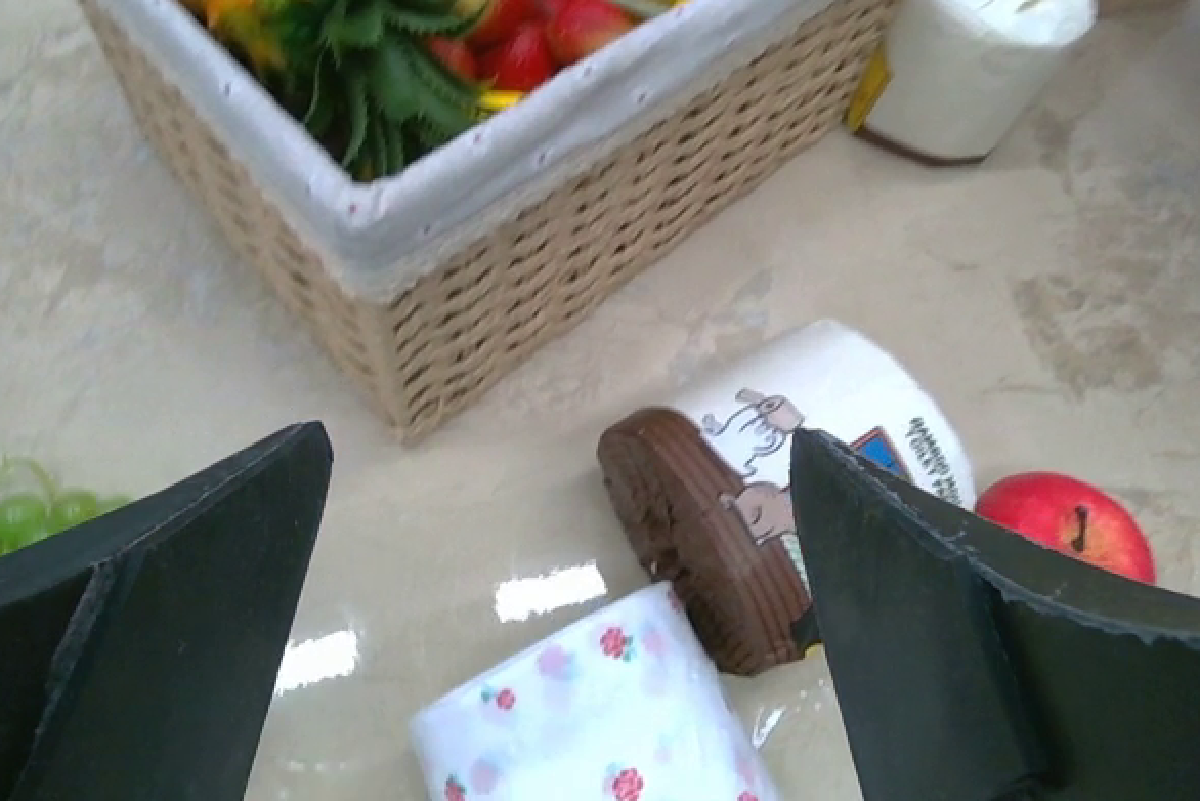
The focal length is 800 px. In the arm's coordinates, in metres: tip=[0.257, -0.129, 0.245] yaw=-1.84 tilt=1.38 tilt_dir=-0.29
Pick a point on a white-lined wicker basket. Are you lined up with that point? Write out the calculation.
White-lined wicker basket: pixel (431, 275)
Going straight down, the gripper lands at: (526, 646)
Offset right in the image ≈ -0.042 m
Offset up in the image ≈ 0.108 m
Image right, in the arm's axes = (cos(yaw), sin(yaw)) = (cos(-1.84), sin(-1.84)) = (-0.266, -0.964)
Image up, in the arm's axes = (-sin(yaw), cos(yaw)) = (0.964, -0.266)
Move = offset right · image right + offset up · image up = -0.042 · (-0.266, -0.964) + 0.108 · (0.964, -0.266) = (0.115, 0.012) m
Goal = tip + move = (0.257, -0.129) + (0.115, 0.012) = (0.372, -0.117) m
Distance to move = √(0.115² + 0.012²) = 0.116 m
Lined up (within 0.02 m)? 0.116 ≥ 0.02, so no
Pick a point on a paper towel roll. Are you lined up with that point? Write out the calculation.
Paper towel roll: pixel (1000, 3)
Going straight down, the gripper lands at: (526, 646)
Offset right in the image ≈ 0.235 m
Offset up in the image ≈ 0.301 m
Image right, in the arm's axes = (cos(yaw), sin(yaw)) = (cos(-1.84), sin(-1.84)) = (-0.266, -0.964)
Image up, in the arm's axes = (-sin(yaw), cos(yaw)) = (0.964, -0.266)
Move = offset right · image right + offset up · image up = 0.235 · (-0.266, -0.964) + 0.301 · (0.964, -0.266) = (0.228, -0.307) m
Goal = tip + move = (0.257, -0.129) + (0.228, -0.307) = (0.485, -0.436) m
Distance to move = √(0.228² + (-0.307)²) = 0.382 m
Lined up (within 0.02 m)? 0.382 ≥ 0.02, so no
